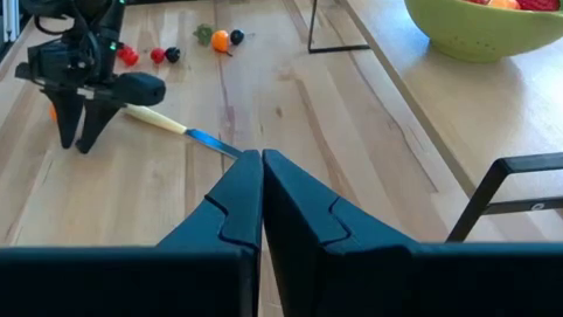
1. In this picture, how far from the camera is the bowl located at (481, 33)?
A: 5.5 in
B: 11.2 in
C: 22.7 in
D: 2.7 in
B: 11.2 in
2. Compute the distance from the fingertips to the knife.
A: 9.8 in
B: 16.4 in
B: 16.4 in
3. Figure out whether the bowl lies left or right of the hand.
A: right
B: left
A: right
